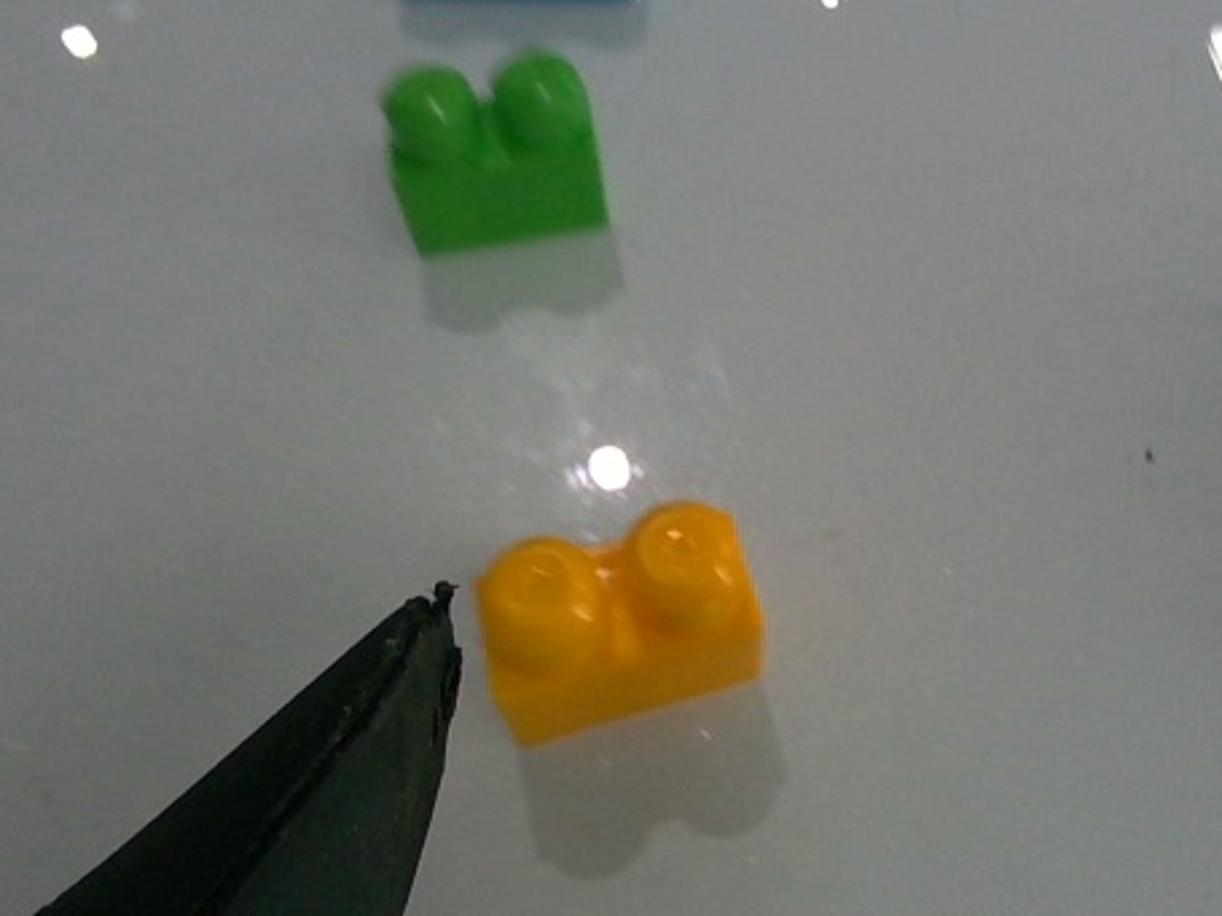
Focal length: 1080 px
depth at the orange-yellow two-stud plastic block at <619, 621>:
23.8 cm.
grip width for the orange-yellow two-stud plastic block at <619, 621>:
5.9 cm.
